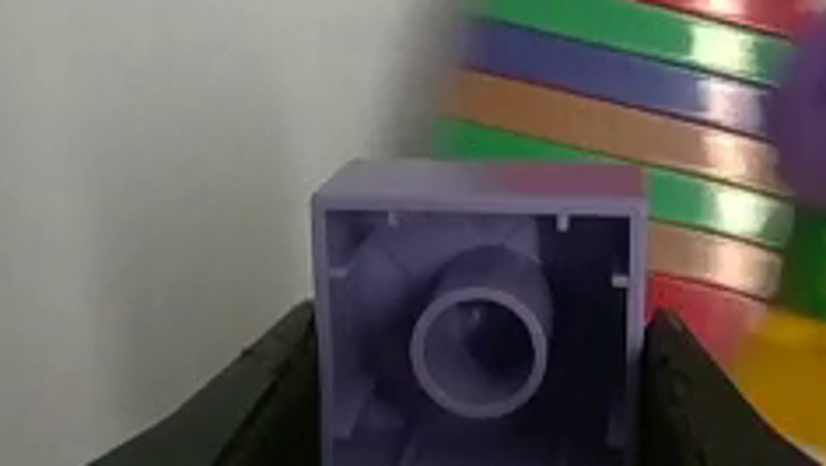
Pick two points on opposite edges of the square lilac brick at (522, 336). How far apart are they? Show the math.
True size ≈ 3.1 cm
Edge pixels: (316, 336), (642, 336)
Size in pixels = 642 − 316 = 326 px
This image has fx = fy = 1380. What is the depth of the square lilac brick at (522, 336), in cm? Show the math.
Distance = focal length × true size ÷ size in pixels = 1380 × 3.1 ÷ 326 = 13.1 cm
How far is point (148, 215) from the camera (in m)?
0.275
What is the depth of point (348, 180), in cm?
13.9
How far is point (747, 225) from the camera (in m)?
0.255
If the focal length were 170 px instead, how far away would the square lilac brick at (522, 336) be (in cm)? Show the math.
Distance = focal length × true size ÷ size in pixels = 170 × 3.1 ÷ 326 = 1.6 cm
